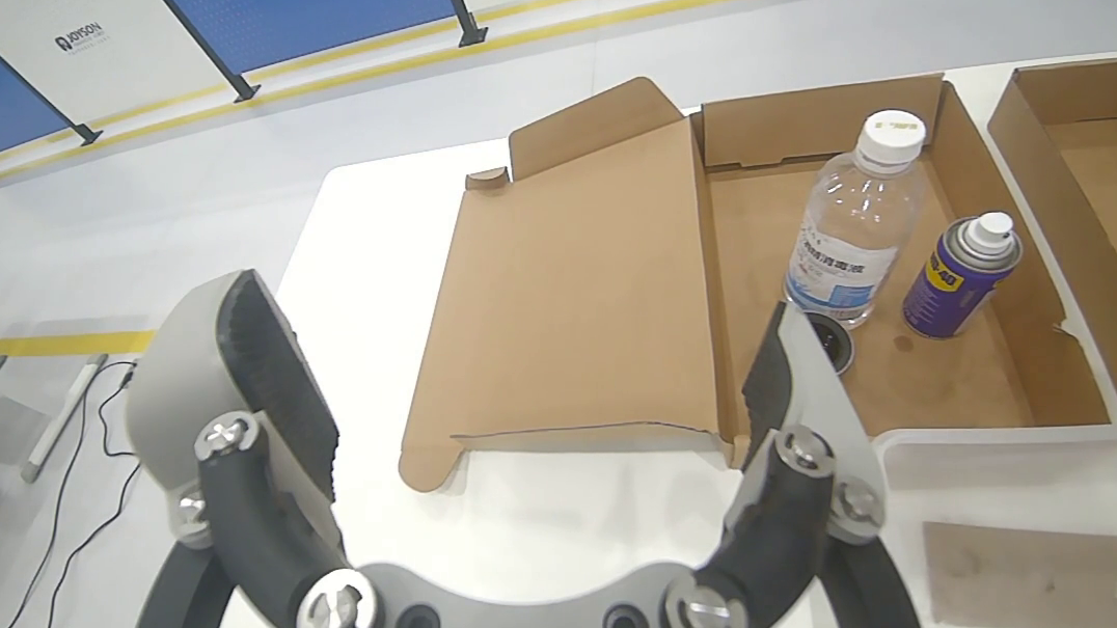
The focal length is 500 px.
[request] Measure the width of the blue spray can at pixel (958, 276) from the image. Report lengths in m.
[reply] 0.044 meters
